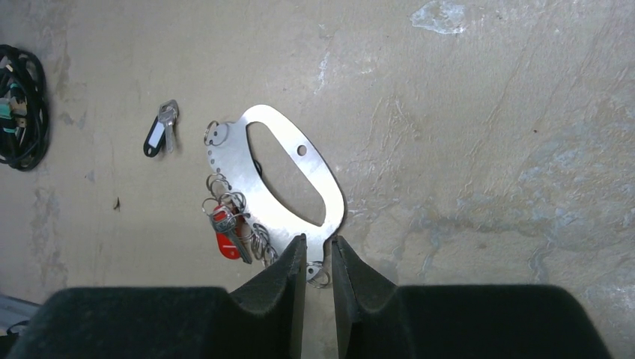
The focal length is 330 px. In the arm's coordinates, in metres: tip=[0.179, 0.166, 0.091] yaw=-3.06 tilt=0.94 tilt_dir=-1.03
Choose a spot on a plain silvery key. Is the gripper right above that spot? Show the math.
Plain silvery key: at (168, 108)
Going straight down, the gripper lands at: (383, 223)
Error right in the picture ~ -0.213 m
Error up in the picture ~ 0.099 m
Picture right, in the arm's axes = (cos(yaw), sin(yaw)) = (cos(-3.06), sin(-3.06)) = (-0.997, -0.082)
Picture up, in the arm's axes = (-sin(yaw), cos(yaw)) = (0.082, -0.997)
Move = error right * picture right + error up * picture up = -0.213 * (-0.997, -0.082) + 0.099 * (0.082, -0.997) = (0.220, -0.081) m
New position = tip + move = (0.179, 0.166) + (0.220, -0.081) = (0.399, 0.085) m
Distance to move = sqrt(0.220**2 + (-0.081)**2) = 0.234 m
Lined up (within 0.02 m)? 0.234 >= 0.02, so no
